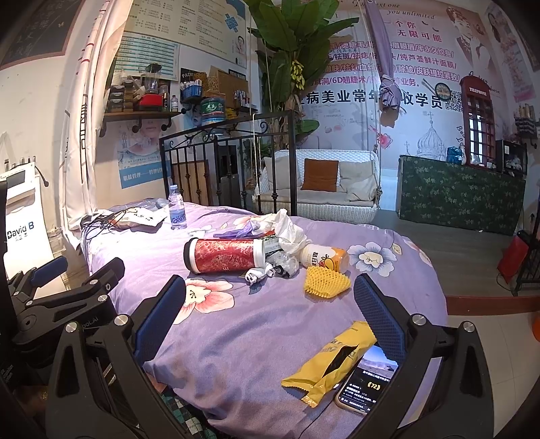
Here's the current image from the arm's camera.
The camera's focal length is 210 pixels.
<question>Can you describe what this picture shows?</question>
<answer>A black gripper reaches toward a table draped in a purple flowered cloth and scattered with packets and containers, in a room with a white-framed sofa, a large plant and walls covered in Chinese writing.</answer>
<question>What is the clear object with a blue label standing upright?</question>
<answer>It is a plastic bottle.</answer>
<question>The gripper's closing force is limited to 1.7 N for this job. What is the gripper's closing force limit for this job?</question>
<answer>The closing force limit is 1.7 N.</answer>
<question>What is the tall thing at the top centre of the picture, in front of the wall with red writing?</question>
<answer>It is a plant with large green leaves.</answer>
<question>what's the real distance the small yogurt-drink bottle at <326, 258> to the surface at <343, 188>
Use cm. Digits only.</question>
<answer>155.4</answer>
